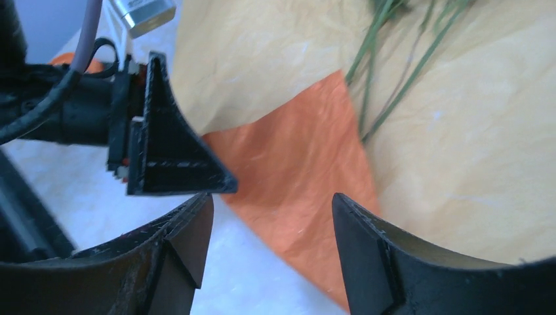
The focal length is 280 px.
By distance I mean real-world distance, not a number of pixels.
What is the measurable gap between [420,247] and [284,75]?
0.303 metres

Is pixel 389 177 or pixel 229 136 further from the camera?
pixel 229 136

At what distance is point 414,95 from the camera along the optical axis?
295mm

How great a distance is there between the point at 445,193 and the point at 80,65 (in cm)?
30.6

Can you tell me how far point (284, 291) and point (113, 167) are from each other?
0.181 m

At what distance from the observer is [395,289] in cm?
7.0

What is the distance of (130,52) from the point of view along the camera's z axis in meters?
0.218

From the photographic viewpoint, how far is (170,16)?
8.91 inches

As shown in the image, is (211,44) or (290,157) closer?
(290,157)

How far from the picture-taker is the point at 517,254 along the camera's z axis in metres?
0.222

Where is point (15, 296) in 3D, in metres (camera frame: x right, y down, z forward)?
(-0.038, 0.020, 0.041)

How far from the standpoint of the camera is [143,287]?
72mm

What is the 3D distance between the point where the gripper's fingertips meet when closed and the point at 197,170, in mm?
96

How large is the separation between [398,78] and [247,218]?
22.1 centimetres

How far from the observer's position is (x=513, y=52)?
0.283m

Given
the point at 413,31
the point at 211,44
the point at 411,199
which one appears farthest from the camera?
the point at 211,44

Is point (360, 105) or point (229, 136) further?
point (229, 136)

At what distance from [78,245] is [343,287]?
1.063 feet

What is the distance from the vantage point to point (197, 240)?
118 millimetres

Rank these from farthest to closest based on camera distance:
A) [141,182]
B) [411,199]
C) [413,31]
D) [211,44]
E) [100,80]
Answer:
[211,44] > [413,31] > [411,199] > [100,80] > [141,182]

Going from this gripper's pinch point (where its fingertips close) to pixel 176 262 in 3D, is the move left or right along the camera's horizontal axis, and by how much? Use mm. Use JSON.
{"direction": "left", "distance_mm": 30}

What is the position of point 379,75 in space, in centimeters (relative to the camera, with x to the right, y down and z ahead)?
(11.3, -9.4, 31.7)

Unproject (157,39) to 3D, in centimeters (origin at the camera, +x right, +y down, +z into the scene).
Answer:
(-19.8, -19.7, 46.0)

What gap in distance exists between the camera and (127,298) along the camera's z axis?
0.064 m

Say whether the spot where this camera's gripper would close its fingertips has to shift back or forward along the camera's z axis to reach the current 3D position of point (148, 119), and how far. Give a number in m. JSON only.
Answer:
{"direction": "forward", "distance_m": 0.044}

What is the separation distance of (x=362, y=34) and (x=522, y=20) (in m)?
0.161

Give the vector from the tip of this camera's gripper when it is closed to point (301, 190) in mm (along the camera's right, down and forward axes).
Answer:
(27, 10, 132)
